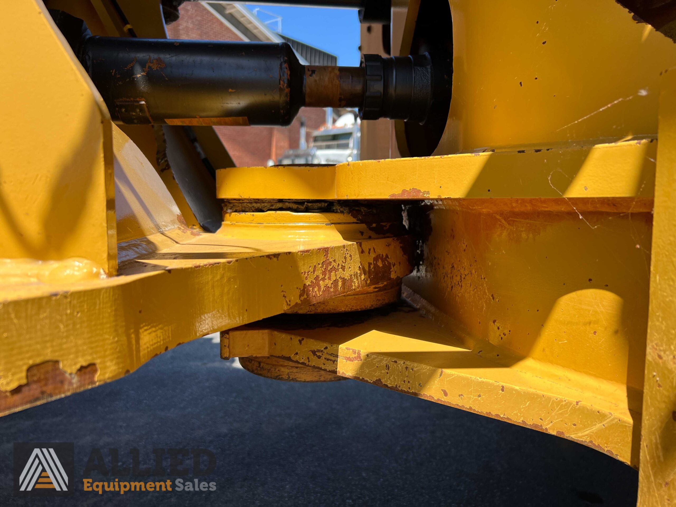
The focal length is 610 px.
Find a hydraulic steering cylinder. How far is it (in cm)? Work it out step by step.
Location: (252, 83)
Edges: (90, 75), (449, 91)
Size in pixels = √((449 − 90)² + (91 − 75)²) = 359 px
Actual size ≈ 50.0 cm
Depth = focal length × actual size / size in pixels = 610 × 50.0 / 359 = 85.0 cm
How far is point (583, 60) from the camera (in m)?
0.600
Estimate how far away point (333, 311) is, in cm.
84.4
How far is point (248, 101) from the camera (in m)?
0.853
